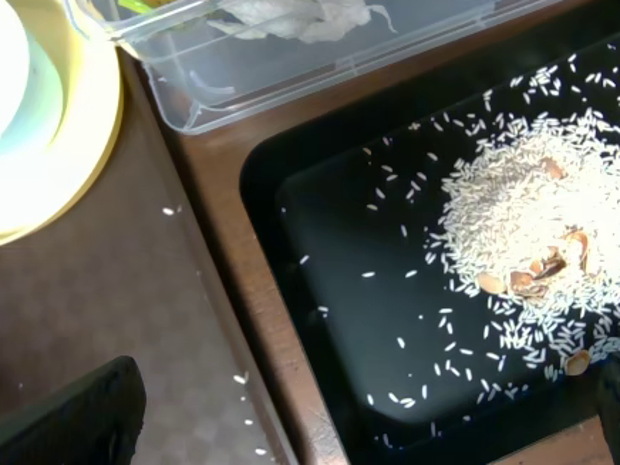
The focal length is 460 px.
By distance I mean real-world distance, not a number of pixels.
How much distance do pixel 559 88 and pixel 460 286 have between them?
133 mm

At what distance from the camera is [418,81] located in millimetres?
250

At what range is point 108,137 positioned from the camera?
29.2 centimetres

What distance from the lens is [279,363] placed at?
10.34 inches

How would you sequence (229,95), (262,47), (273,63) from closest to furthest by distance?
(262,47) → (273,63) → (229,95)

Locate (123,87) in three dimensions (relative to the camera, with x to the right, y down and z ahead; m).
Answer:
(-0.115, -0.090, 0.299)

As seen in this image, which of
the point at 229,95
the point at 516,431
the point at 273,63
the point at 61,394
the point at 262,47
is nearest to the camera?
the point at 61,394

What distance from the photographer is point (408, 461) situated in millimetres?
237

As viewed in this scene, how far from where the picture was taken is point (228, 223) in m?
0.281

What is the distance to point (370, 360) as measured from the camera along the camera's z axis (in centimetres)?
25.2

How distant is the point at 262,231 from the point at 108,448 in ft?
0.590

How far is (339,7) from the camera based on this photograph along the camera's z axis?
23.1 cm

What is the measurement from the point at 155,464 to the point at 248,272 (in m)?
0.116

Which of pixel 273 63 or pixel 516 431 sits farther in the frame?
pixel 273 63

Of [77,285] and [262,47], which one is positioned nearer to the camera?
[262,47]

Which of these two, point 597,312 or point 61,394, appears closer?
point 61,394

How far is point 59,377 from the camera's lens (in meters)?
0.282

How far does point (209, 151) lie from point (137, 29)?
0.334 ft

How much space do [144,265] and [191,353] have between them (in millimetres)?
59

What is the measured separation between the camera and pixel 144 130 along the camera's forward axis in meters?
0.298

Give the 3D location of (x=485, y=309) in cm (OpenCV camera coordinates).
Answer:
(9.7, 4.2, 24.5)

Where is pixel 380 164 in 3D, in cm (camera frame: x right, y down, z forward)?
(4.2, -4.0, 26.9)

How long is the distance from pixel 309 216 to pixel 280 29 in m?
0.102
